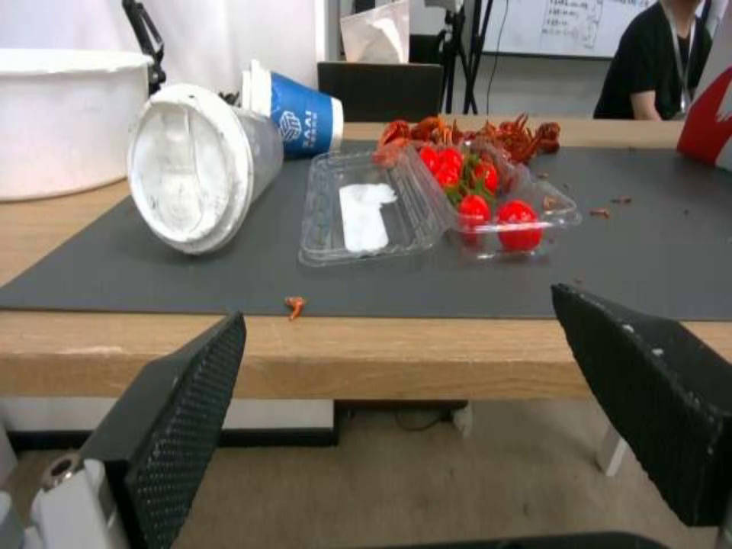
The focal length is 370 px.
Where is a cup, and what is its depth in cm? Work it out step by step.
Pixel: (306, 115)
Opposite edges: (242, 93), (340, 141)
Size in pixels = sqrt((340 - 242)^2 + (141 - 93)^2) = 109 px
Physical size ≈ 12.5 cm
Depth = focal length * physical size / size in pixels = 370 * 12.5 / 109 = 42.4 cm
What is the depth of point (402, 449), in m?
1.133
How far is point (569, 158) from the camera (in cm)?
53.3
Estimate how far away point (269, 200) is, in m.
0.369
